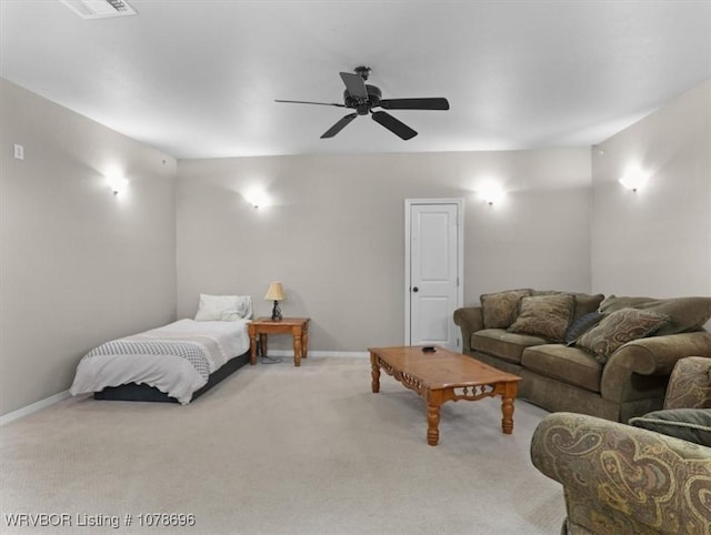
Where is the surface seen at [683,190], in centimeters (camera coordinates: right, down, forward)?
(291, -68, 349)

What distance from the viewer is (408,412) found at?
3332 millimetres

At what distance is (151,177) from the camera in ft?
16.6

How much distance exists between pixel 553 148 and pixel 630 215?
1.36 metres

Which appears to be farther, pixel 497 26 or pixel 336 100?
pixel 336 100

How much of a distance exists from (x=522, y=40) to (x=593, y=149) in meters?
3.06

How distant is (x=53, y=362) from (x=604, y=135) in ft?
20.5

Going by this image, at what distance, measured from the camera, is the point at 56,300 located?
361 centimetres

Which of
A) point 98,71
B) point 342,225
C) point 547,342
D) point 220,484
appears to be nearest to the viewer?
point 220,484

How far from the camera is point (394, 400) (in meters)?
3.64

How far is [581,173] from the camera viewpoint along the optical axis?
509 centimetres

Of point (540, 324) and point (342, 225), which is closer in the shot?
point (540, 324)

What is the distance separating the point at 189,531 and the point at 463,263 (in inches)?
168

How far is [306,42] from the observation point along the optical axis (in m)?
2.63

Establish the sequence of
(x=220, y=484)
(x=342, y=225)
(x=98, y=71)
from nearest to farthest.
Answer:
1. (x=220, y=484)
2. (x=98, y=71)
3. (x=342, y=225)

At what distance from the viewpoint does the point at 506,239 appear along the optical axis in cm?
521

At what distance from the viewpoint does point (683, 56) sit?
2832mm

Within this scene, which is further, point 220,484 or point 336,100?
point 336,100

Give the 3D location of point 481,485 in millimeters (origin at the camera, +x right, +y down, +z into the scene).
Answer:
(714, 1237, 2230)

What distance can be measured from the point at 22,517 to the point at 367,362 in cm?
361

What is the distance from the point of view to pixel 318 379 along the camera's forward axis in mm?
4344

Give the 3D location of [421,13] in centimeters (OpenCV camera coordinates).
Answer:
(39, -150, 233)

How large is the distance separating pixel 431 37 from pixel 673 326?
276 cm
